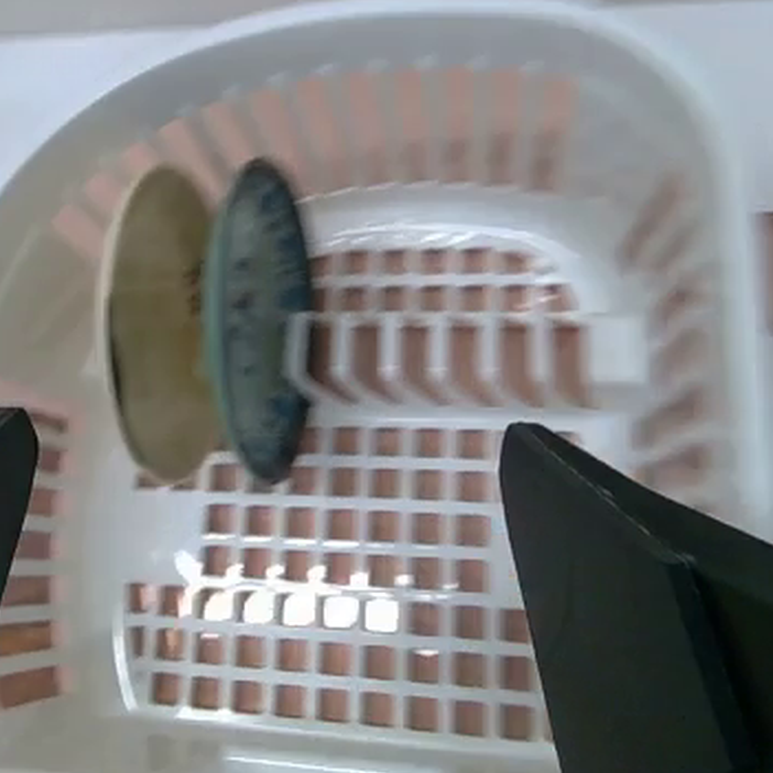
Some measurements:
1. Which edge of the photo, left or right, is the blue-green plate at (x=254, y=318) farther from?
right
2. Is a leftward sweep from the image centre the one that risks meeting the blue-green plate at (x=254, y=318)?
yes
